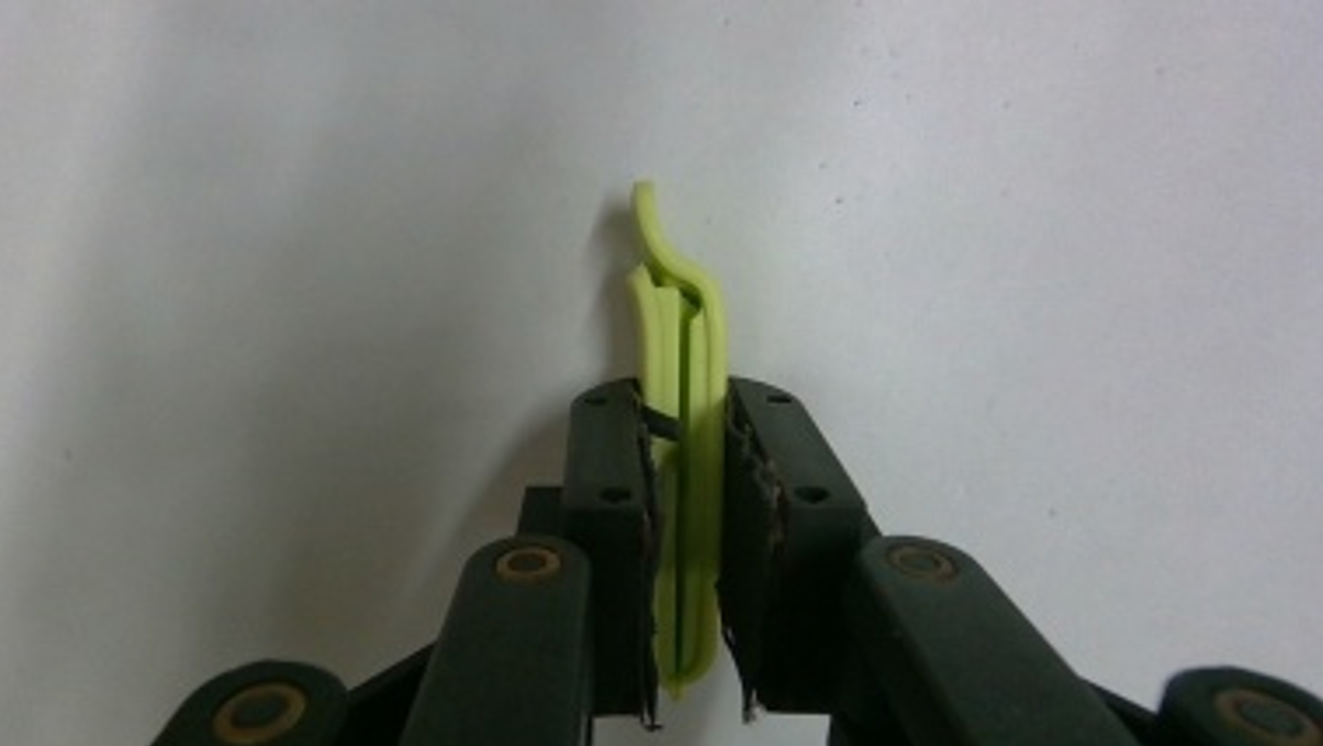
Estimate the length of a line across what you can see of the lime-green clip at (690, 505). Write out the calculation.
Physical size ≈ 5.4 cm
Edge pixels: (674, 251), (702, 674)
Apparent size = √((702 − 674)² + (674 − 251)²) = 424 px
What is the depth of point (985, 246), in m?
0.109
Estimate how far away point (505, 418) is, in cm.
11.1
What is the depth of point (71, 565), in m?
0.114
